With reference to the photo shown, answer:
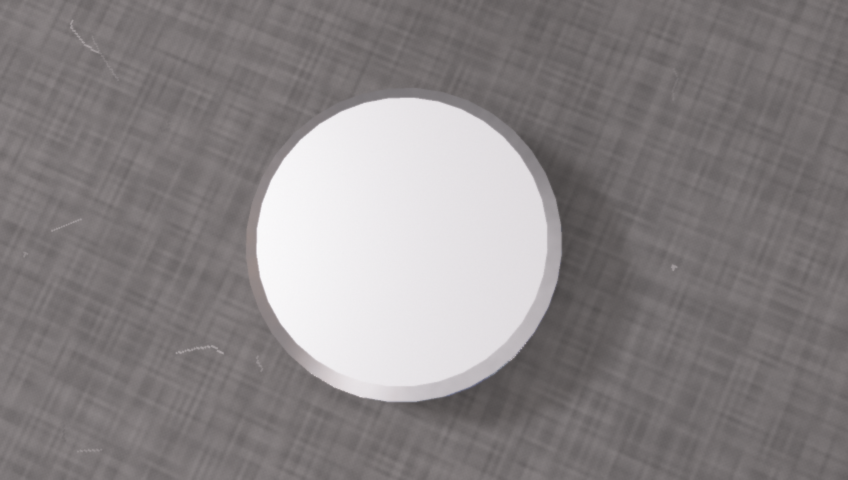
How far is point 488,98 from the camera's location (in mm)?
299

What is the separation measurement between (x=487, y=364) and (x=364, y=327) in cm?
3.3

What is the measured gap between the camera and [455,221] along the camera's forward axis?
259 mm

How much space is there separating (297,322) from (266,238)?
0.079ft

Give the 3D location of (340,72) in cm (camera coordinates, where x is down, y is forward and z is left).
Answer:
(-5.2, 30.4, 2.6)

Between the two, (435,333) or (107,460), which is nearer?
(435,333)

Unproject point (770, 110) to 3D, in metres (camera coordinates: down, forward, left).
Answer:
(-0.039, 0.293, -0.103)

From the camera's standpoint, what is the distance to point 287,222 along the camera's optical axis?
0.262 m

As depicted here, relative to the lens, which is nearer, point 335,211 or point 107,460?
point 335,211

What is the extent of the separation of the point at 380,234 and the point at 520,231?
37 millimetres

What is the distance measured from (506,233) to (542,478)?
75mm

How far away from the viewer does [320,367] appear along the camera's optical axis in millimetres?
257

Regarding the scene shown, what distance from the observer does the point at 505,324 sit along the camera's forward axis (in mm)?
254

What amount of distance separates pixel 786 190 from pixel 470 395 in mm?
111

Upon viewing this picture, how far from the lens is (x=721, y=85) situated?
295mm

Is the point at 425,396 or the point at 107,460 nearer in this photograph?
the point at 425,396

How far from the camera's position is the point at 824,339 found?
0.282 meters

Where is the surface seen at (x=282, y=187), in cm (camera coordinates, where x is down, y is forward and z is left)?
(-1.4, 26.4, 3.8)

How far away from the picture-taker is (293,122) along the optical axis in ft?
0.993

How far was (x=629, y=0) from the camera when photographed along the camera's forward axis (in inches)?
11.85
